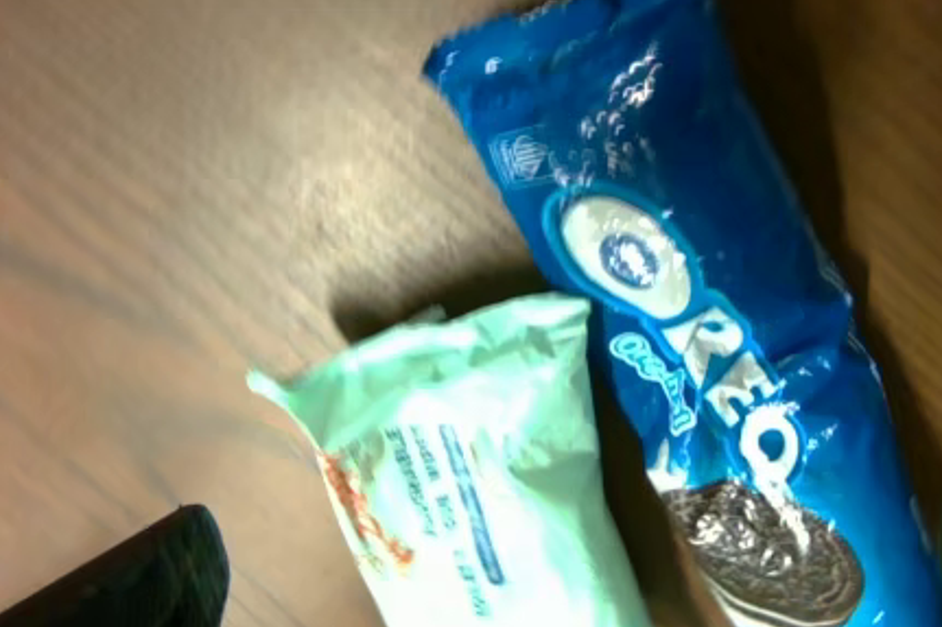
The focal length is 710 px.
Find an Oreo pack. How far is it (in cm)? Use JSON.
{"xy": [591, 88], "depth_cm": 12.1}
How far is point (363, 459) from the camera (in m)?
0.16
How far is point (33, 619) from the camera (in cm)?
6.4
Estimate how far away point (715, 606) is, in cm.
20.3
